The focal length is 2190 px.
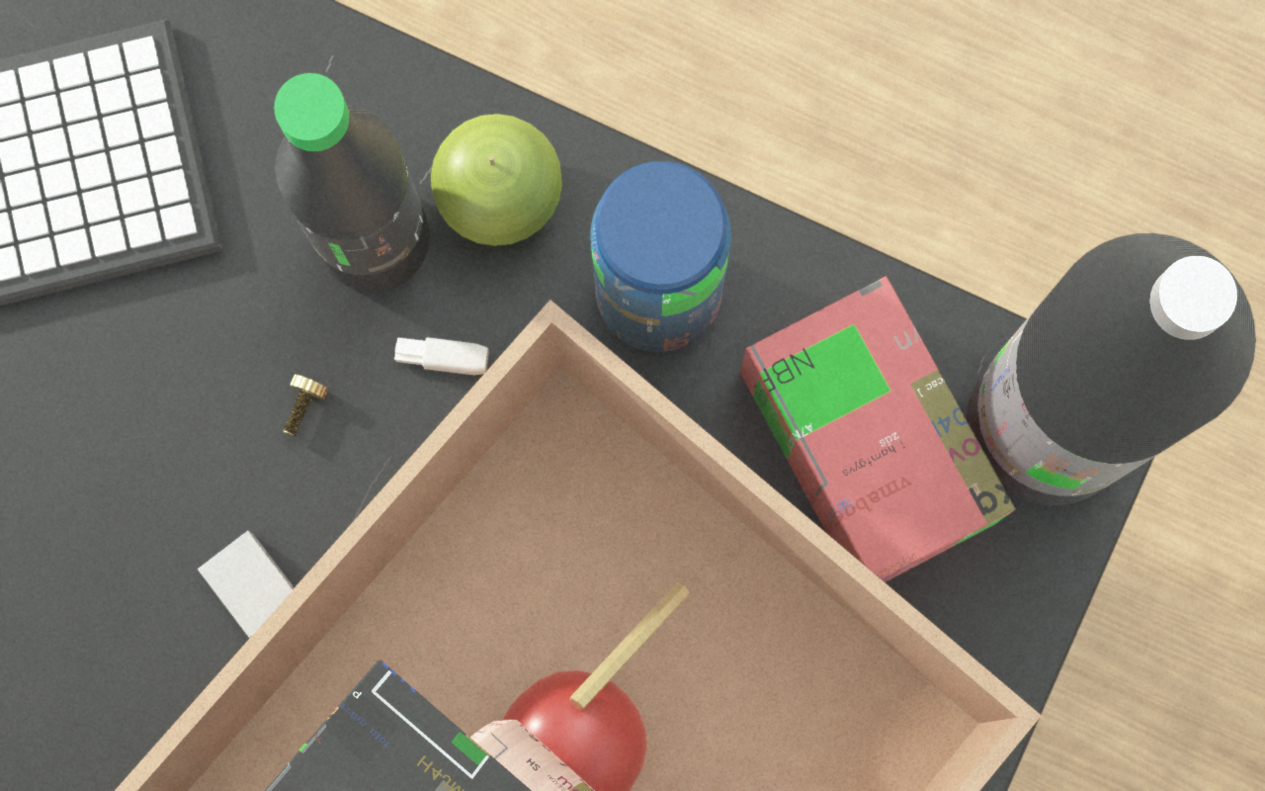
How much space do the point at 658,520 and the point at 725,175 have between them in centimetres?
78.5

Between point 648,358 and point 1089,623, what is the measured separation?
2.561 feet

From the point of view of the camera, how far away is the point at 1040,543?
1140 millimetres

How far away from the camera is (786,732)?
44.12 inches

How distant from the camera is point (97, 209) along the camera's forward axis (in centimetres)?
115.5

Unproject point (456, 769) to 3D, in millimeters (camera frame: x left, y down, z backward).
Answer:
(72, 152, -889)

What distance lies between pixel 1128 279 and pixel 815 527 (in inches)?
8.20

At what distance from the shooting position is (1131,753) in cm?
179.4

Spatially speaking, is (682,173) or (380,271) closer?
(682,173)

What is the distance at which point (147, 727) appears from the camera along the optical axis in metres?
1.125

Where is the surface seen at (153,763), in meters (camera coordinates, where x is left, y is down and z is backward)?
(0.220, 0.169, -1.004)

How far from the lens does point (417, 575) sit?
1.135 metres

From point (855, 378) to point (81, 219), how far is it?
416 mm

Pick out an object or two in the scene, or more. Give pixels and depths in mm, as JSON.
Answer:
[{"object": "jar", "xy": [659, 255], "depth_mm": 1017}, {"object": "bottle", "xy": [1113, 368], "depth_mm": 892}]

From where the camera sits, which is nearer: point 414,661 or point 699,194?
point 699,194

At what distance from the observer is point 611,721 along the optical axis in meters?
1.054

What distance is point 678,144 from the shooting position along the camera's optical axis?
1.885 metres
